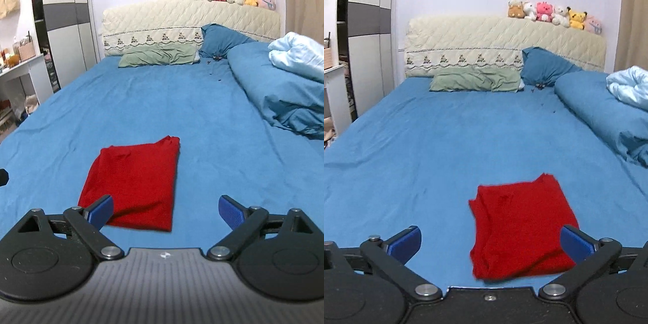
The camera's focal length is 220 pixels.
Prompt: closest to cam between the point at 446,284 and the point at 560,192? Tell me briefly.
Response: The point at 446,284.

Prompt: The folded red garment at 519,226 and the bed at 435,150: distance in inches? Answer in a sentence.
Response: My estimate is 16.8 inches.

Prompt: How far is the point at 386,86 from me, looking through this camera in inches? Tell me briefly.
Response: Around 67.4 inches.

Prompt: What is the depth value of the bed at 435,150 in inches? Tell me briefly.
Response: 28.9 inches.

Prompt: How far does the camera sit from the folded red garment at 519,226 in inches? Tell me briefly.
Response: 17.0 inches or so.

